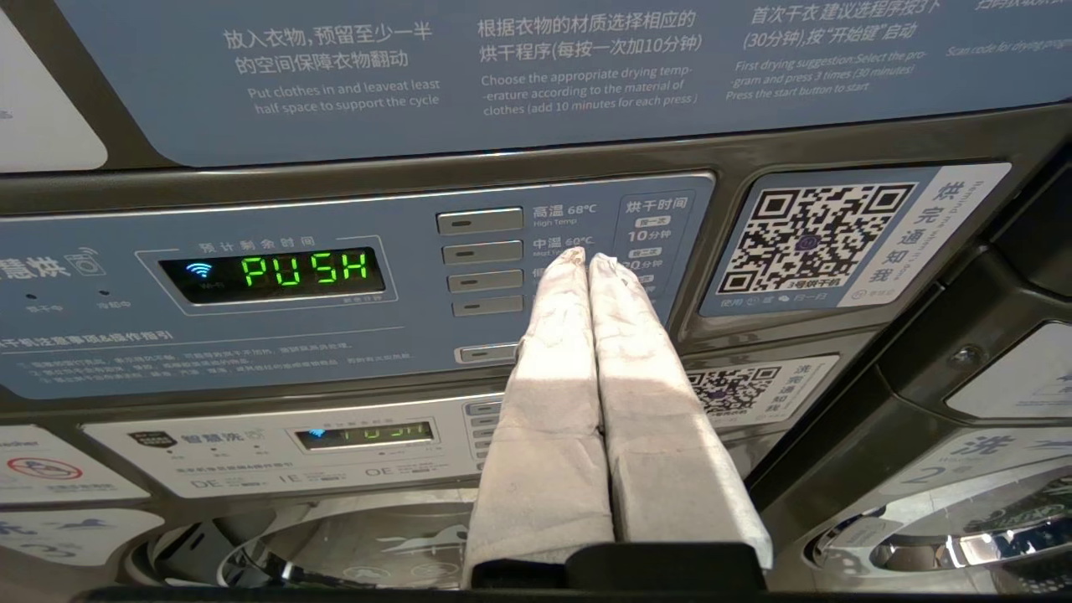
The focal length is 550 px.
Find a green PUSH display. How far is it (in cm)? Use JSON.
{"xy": [306, 270], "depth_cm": 19.0}
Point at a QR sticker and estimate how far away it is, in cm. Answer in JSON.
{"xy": [808, 239], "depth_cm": 22.4}
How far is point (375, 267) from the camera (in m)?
0.194
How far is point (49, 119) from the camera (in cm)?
13.7
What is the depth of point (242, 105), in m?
0.141
